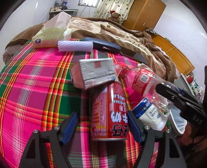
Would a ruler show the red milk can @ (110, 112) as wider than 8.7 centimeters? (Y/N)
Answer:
N
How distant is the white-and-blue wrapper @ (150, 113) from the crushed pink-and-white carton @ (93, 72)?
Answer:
10.3 centimeters
